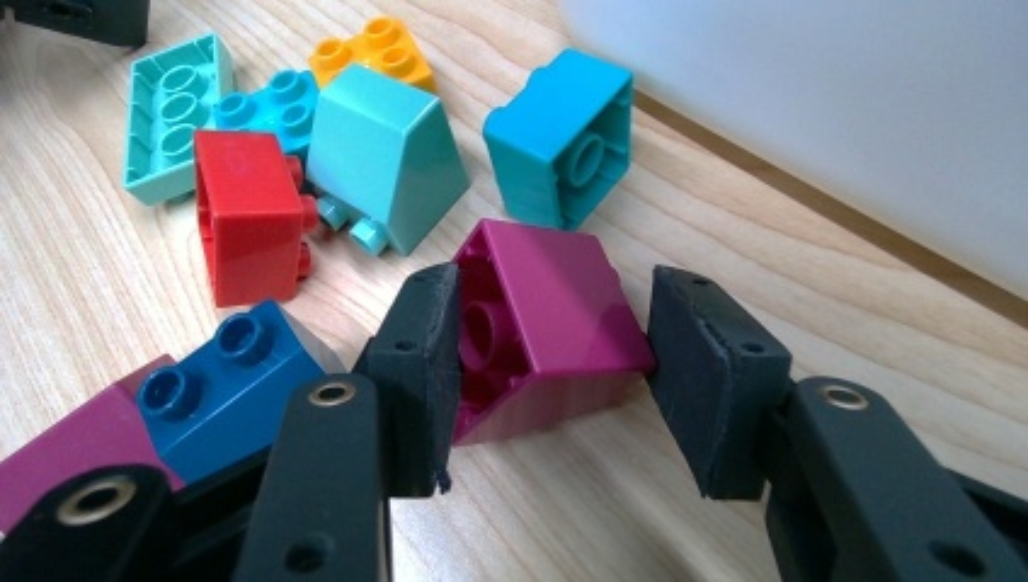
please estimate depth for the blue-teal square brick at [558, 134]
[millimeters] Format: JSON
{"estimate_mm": 112}
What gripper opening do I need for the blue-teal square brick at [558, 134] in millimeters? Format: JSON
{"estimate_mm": 42}
